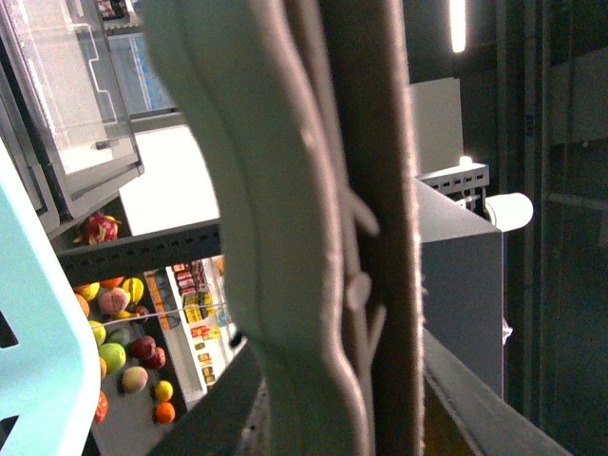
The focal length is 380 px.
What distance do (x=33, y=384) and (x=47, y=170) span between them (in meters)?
0.583

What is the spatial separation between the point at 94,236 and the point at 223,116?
1.214 metres

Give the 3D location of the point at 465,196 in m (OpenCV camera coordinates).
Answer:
(0.330, -0.072, 0.766)

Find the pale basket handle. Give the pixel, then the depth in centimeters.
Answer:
(275, 218), 5.4 centimeters

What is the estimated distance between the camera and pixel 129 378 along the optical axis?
1.189 metres

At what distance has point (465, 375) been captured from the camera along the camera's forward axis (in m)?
0.074

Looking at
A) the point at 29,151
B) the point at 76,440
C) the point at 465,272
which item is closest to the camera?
the point at 76,440

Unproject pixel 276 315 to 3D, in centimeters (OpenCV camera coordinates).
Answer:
(-0.4, 1.3, 5.8)

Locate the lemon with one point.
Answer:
(162, 389)

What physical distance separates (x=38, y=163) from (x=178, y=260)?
28.6 cm

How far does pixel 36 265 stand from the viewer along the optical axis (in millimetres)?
205

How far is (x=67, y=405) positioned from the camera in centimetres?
19.8

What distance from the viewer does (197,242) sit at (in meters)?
0.653

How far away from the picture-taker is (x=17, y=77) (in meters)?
0.638

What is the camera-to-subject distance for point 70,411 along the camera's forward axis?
193 mm

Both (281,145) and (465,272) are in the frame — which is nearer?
(281,145)

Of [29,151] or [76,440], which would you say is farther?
[29,151]

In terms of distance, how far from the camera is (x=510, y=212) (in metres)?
0.784

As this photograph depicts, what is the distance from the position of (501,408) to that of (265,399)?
0.041m
